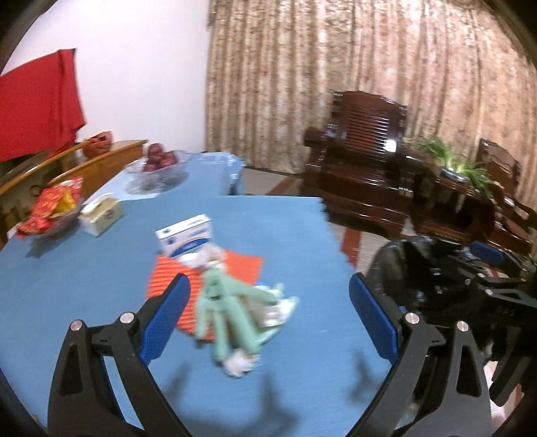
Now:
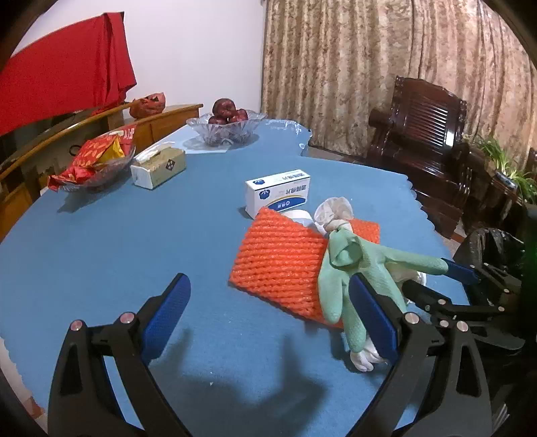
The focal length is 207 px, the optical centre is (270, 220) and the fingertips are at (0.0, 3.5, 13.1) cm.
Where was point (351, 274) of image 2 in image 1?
[217, 303]
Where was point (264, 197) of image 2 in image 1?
[172, 243]
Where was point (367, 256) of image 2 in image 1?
[224, 290]
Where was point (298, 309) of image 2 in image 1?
[187, 329]
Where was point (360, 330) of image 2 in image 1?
[219, 346]
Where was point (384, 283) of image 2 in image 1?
[233, 311]
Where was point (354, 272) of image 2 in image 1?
[218, 302]
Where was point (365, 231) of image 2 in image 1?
[242, 265]
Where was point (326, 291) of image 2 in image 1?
[198, 317]
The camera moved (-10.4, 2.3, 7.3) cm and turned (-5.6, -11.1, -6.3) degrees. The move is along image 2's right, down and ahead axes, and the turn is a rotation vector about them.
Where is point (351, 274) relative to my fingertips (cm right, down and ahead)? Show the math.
In image 1: (217, 303)
Lens distortion: too large to triangulate
Depth by eye ≈ 17.7 cm
Right of the camera ≈ 7.5 cm
Down from the camera ≈ 5.0 cm
From the fingertips = (right, down, depth) − fingertips = (7.5, 5.0, 17.7) − (0.0, 3.5, 13.1) = (7.5, 1.5, 4.6) cm
Would closing now pinch that exact spot? no
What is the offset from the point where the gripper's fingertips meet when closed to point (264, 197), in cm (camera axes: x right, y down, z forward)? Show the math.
In image 1: (172, 243)
Lens distortion: too large to triangulate
Depth by eye ≈ 30.5 cm
Right of the camera = (x − centre x) × depth ÷ focal length = (264 − 270) × 30.5 ÷ 207 = -0.9 cm
Down from the camera = (y − centre y) × depth ÷ focal length = (197 − 220) × 30.5 ÷ 207 = -3.4 cm
From the fingertips = (right, down, depth) − fingertips = (-0.9, -3.4, 30.5) − (0.0, 3.5, 13.1) = (-0.9, -6.9, 17.4) cm
Would closing now pinch that exact spot? no
